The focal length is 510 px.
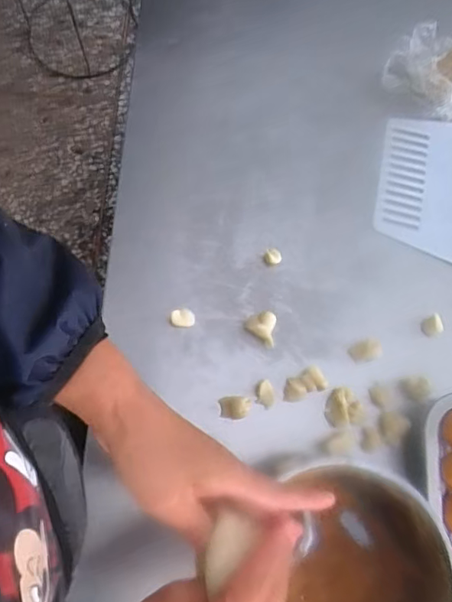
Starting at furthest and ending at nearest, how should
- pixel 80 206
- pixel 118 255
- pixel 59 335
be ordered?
1. pixel 80 206
2. pixel 118 255
3. pixel 59 335

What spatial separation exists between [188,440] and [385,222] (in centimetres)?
39.6

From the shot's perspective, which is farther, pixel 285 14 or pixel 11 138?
pixel 11 138

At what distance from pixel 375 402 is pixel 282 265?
0.172 m

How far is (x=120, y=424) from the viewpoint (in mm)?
288

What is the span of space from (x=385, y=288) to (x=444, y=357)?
9.4cm

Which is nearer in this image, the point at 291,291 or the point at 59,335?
the point at 59,335

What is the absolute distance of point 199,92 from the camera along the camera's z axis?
24.44 inches

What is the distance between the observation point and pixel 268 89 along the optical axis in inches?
24.90

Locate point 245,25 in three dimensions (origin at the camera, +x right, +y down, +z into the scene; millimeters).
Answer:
(25, -360, 660)

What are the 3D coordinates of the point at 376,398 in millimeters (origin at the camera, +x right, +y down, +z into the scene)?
(155, 100, 535)

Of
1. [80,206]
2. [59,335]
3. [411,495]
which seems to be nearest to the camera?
[59,335]

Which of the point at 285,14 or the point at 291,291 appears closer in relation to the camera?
the point at 291,291

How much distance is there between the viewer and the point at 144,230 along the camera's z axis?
21.50 inches

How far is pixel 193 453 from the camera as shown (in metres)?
0.294

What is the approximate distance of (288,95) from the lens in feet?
2.071

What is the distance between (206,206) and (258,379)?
199 mm

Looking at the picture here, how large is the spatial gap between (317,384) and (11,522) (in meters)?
0.329

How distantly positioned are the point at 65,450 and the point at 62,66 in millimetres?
1581

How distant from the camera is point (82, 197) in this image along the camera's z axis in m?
1.457

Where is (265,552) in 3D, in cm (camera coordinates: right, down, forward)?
(2.2, 14.4, 29.6)

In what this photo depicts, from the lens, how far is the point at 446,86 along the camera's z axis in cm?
60.4

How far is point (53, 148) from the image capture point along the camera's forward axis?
149.4 centimetres
